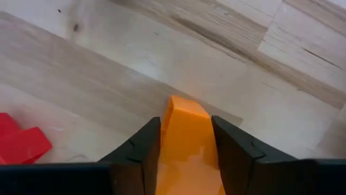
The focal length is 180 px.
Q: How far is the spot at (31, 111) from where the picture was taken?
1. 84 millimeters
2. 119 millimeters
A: 2.
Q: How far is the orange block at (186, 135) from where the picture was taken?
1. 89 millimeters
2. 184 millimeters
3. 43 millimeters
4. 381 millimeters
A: 1.
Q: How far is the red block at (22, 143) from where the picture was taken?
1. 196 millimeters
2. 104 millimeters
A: 2.
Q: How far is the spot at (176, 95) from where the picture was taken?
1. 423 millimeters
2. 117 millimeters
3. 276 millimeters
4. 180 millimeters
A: 2.
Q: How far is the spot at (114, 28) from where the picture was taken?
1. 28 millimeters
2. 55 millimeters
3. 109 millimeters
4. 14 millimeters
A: 3.
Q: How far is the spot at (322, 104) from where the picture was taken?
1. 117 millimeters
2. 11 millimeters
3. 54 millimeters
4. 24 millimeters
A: 1.
